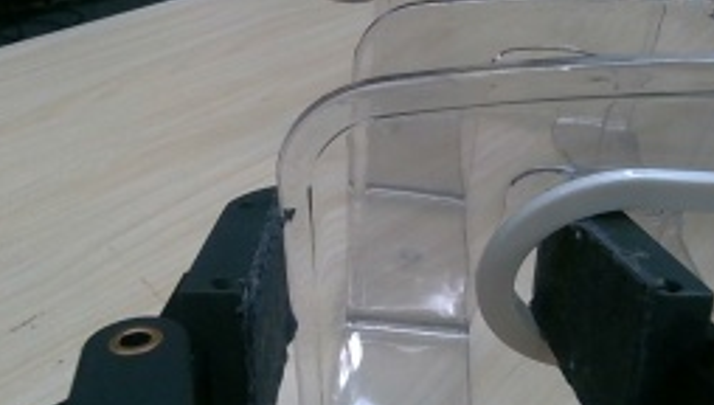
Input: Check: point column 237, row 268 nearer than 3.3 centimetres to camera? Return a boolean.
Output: false
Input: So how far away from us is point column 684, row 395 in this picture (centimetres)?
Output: 7.2
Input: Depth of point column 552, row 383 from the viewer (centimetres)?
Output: 21.4
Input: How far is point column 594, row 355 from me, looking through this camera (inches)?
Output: 3.2
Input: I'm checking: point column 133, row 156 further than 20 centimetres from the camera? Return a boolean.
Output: true
